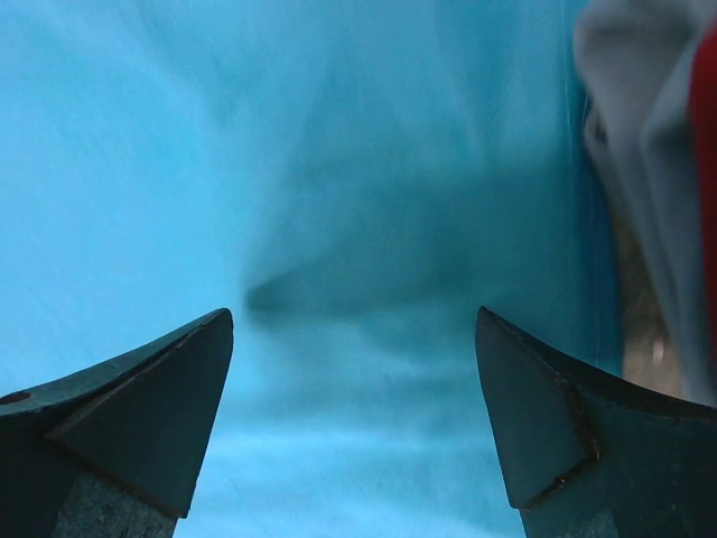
Is pixel (x=114, y=258) nearer to the camera than pixel (x=621, y=104), or the other way round?
Answer: pixel (x=621, y=104)
Is pixel (x=669, y=429) nearer to the camera than pixel (x=44, y=365), or the other way round?
Answer: pixel (x=669, y=429)
Is pixel (x=81, y=359) nearer to the camera than pixel (x=555, y=133), or the other way round?
Answer: pixel (x=555, y=133)
distance from camera to pixel (x=466, y=230), in mm? Number only.
Answer: 142
If you stretched a string from pixel (x=466, y=230) straight to pixel (x=44, y=365), how long would it be, in mm? Number only.
Answer: 180
Give me the direct distance from pixel (x=114, y=258) to pixel (x=81, y=359). (Unit: mm) Number only.
Answer: 51
Now find how far pixel (x=621, y=104) is from pixel (x=555, y=133). (Unit: mm) Number only.
Answer: 22
